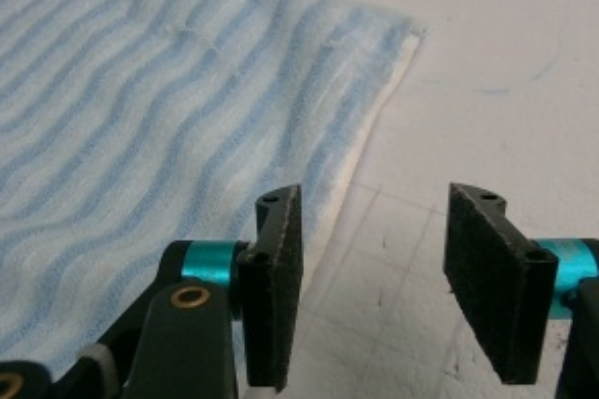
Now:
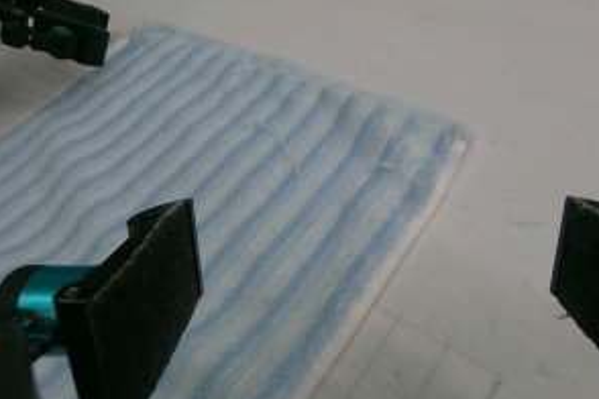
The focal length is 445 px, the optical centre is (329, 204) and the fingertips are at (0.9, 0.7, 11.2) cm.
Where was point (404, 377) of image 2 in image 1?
[392, 246]
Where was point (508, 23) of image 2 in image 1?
out of view
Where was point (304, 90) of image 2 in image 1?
out of view
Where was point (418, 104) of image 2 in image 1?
out of view
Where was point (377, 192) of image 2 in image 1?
[328, 85]
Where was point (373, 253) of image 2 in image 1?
[332, 147]
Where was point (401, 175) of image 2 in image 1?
[350, 67]
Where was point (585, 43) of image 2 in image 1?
out of view
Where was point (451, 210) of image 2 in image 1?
[416, 85]
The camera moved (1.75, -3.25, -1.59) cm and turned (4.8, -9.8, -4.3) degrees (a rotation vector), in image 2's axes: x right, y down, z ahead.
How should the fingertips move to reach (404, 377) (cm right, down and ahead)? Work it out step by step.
Same point in image 1: (392, 246)
Lens distortion: small
Corrected for the turn = (392, 246) rotated by (-4.8, 9.8, 4.3) degrees = (469, 294)
Parallax in y = 294 - 377 = -83 px
Pixels from centre = 294 - 204 = 90 px
Depth = (focal length · move down - pixels from centre · move ahead) / parallax = (445 · (-3.25) - 90 · (-1.59)) / (-83) = (-1446.25 - (-143.1)) / (-83) = -1303.15 / (-83) = 15.7 cm
Right of the camera = (x - centre x) · depth / focal length = (404 - 329) · 15.7 / 445 = 2.6 cm
Down from the camera = (y - centre y) · depth / focal length = (377 - 204) · 15.7 / 445 = 6.1 cm
From the fingertips = (right, down, depth) - fingertips = (2.6, 6.1, 15.7) - (0.9, 0.7, 11.2) = (1.7, 5.4, 4.5) cm
Would the fingertips close on that exact spot? no
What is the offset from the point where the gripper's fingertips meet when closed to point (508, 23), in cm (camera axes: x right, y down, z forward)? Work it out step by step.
Same point in image 1: out of view, so can't triangulate
Estimated depth ≈ 27.3 cm
Right of the camera ≈ 11.1 cm
Down from the camera ≈ -11.3 cm
From the fingertips = (right, down, depth) - fingertips = (11.1, -11.3, 27.3) - (0.9, 0.7, 11.2) = (10.2, -12.0, 16.1) cm
Would the fingertips close on that exact spot? no
